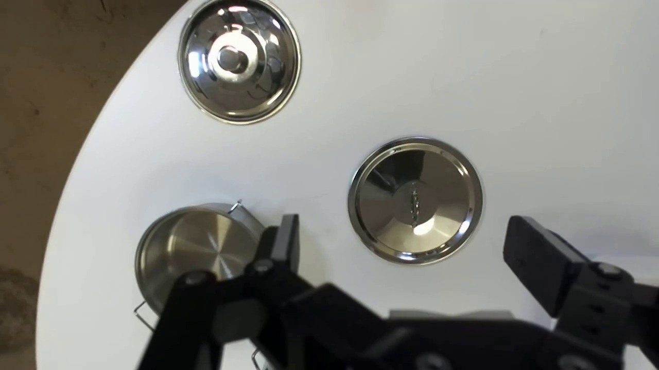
1. Need the closer of pixel (50, 252) and pixel (600, 194) to the camera.
a. pixel (50, 252) b. pixel (600, 194)
b
2. Say the depth of pixel (226, 156).
a. 30cm b. 8cm c. 59cm d. 15cm
a
3. i need the depth for pixel (361, 216)
a. 30cm b. 61cm
a
4. From the camera, how far is the lid at (416, 200)?
a. 29cm b. 59cm
a
5. Determine whether pixel (416, 300) is positioned at a distance of less than 70cm from the camera.
a. Yes b. No
a
6. Estimate how far pixel (361, 216) lies from the lid at (416, 200) in the physical scene.
a. 2cm b. 4cm
b
